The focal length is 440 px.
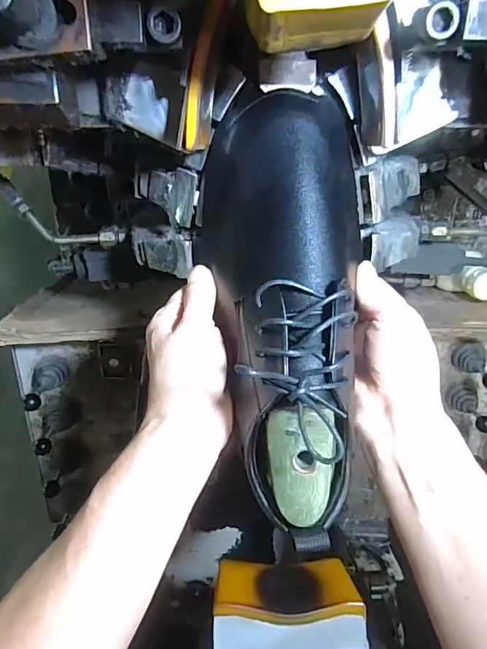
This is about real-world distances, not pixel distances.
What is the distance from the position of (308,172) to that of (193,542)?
544mm

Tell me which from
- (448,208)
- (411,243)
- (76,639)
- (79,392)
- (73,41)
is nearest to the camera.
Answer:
(73,41)

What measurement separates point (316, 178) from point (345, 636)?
0.299m

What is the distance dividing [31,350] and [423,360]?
496 mm

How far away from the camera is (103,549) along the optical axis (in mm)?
268

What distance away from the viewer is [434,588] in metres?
0.280

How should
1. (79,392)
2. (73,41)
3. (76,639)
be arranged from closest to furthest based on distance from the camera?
(73,41) → (76,639) → (79,392)

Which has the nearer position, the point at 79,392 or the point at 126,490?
the point at 126,490

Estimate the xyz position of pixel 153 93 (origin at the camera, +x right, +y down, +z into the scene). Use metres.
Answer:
(-0.059, -0.152, 0.288)

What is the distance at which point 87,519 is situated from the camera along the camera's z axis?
267 mm

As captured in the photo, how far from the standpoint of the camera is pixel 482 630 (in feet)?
0.864

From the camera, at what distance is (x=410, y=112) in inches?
11.67

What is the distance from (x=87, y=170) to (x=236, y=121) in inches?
6.98

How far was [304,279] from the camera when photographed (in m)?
0.276

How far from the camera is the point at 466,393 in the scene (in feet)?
1.963

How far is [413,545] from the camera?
28.5 centimetres

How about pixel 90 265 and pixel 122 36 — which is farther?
pixel 90 265

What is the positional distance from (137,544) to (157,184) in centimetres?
25.9

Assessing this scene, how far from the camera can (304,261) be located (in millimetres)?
278

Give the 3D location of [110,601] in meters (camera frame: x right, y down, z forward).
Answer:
(-0.083, 0.173, 0.273)

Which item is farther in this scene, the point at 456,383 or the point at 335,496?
the point at 456,383

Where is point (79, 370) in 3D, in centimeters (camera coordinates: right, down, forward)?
(-22.4, 6.3, 59.5)

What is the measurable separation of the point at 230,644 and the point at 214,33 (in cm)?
38.4
